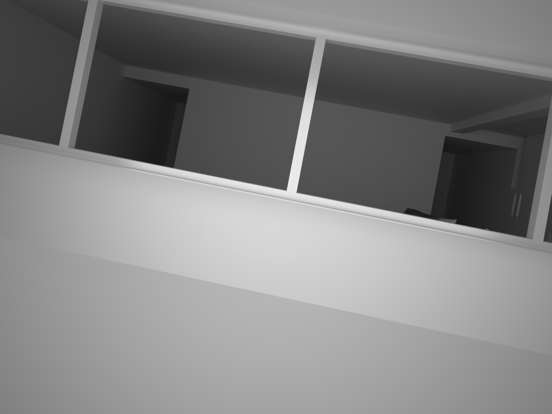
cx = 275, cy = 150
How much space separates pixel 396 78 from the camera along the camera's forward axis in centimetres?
621

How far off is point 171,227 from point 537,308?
3183 millimetres

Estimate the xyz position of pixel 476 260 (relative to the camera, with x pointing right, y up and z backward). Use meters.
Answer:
(1.69, -0.93, -4.02)

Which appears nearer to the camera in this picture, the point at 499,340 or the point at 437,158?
the point at 499,340

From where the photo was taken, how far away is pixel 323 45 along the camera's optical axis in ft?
12.7

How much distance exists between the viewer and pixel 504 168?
381 inches

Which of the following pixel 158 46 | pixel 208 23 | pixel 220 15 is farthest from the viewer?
pixel 158 46

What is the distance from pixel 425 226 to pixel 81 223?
2976 mm

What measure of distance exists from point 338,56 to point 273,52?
35.2 inches

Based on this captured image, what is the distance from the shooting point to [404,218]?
3.76 meters

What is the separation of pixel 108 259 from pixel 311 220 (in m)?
1.85

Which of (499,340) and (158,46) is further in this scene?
(158,46)

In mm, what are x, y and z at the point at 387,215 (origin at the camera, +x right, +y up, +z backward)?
(885, -519, -3773)

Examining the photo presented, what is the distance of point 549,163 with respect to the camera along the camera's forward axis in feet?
12.1

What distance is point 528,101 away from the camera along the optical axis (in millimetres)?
6038

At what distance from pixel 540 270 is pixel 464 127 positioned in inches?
191

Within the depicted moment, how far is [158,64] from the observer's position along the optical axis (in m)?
8.93

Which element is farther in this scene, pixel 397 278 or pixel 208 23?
pixel 208 23

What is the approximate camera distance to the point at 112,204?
4256mm

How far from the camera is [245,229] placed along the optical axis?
13.7 feet

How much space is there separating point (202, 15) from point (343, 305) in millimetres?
2727

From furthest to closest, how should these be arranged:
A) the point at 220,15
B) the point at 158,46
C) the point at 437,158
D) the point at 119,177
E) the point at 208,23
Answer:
the point at 437,158 > the point at 158,46 > the point at 208,23 > the point at 119,177 > the point at 220,15

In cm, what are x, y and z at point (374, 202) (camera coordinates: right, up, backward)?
(196, -104, -938)
